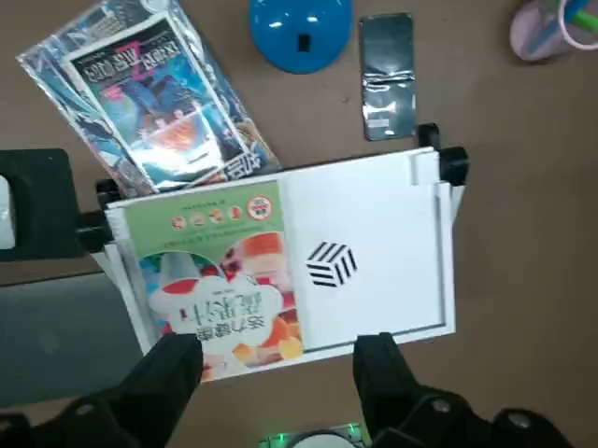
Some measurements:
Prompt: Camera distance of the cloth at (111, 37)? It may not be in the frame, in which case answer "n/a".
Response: n/a

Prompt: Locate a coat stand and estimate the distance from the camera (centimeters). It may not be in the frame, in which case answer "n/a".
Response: n/a

Prompt: Locate a book and estimate the distance from the camera (centimeters). It may not be in the frame, in which case answer "n/a".
Response: (220, 274), 44.3 centimeters

